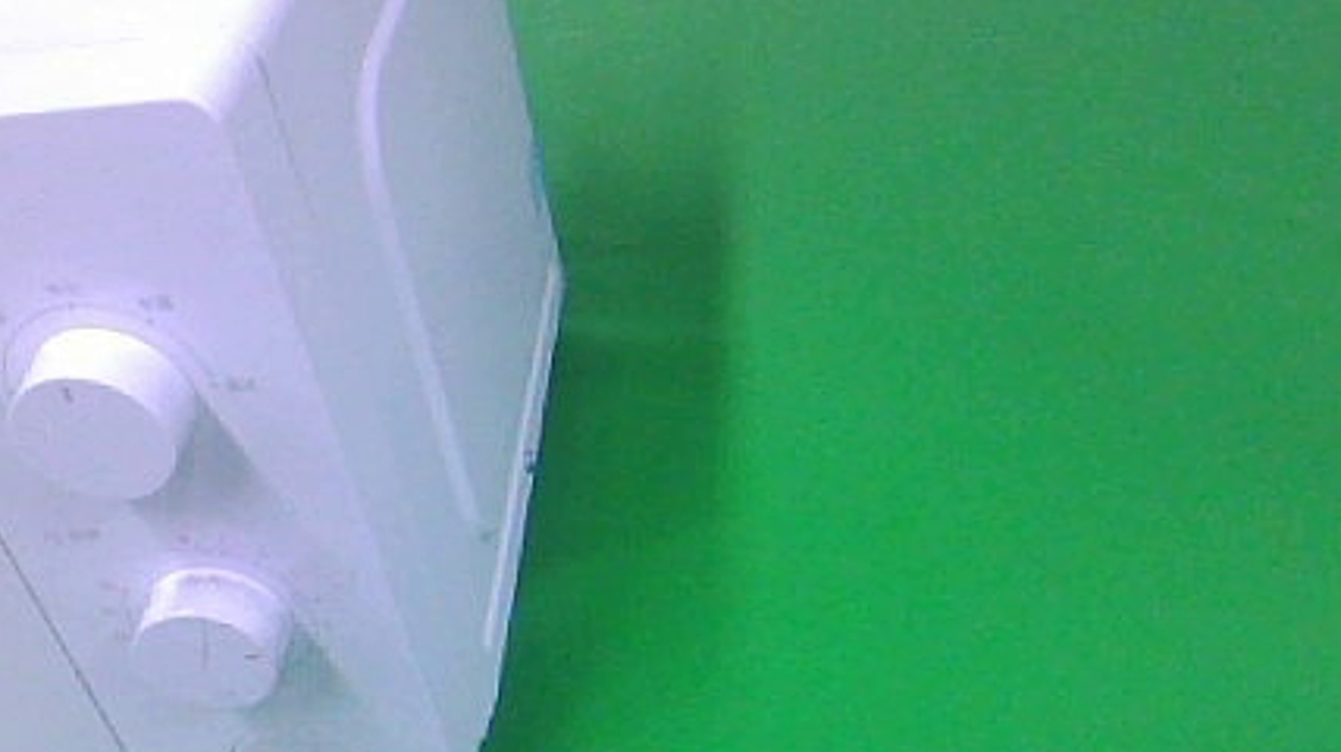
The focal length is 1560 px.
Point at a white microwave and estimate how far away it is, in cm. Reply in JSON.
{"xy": [126, 283], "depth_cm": 33.7}
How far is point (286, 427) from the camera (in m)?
0.364
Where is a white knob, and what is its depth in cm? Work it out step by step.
Location: (101, 418)
Opposite edges: (66, 488), (139, 342)
Size in the image = √((139 - 66)² + (488 - 342)²) = 163 px
Physical size ≈ 3.9 cm
Distance from the camera = focal length · physical size / size in the image = 1560 · 3.9 / 163 = 37.3 cm
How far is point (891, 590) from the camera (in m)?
0.538
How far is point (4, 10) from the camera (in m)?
0.337
